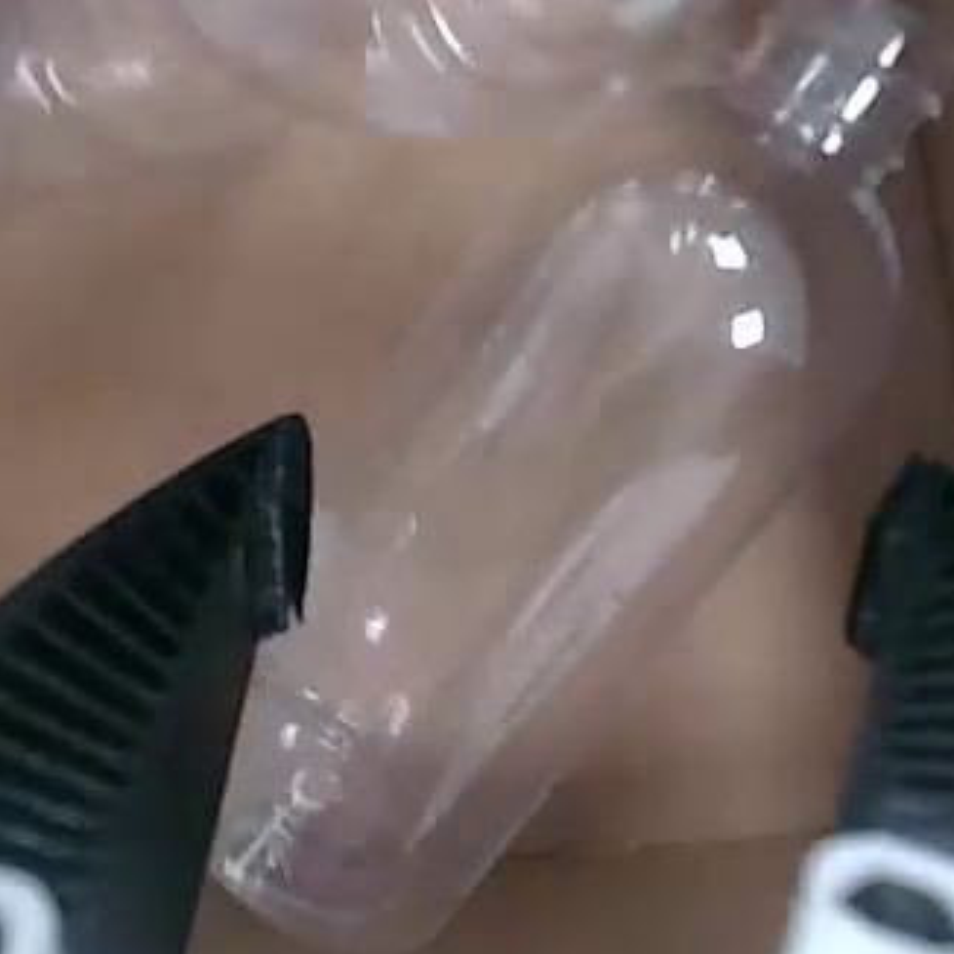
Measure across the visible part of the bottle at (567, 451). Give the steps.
True size ≈ 4.9 cm
Endpoints: (418, 332), (717, 571)
Apparent size = sqrt((717 - 418)^2 + (571 - 332)^2) = 383 px
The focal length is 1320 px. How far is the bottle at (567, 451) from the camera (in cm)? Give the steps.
Depth = focal length * true size / apparent size = 1320 * 4.9 / 383 = 16.9 cm
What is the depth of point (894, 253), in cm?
15.9
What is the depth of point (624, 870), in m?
0.174
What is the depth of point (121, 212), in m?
0.178
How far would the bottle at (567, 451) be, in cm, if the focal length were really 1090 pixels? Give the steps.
Depth = focal length * true size / apparent size = 1090 * 4.9 / 383 = 13.9 cm
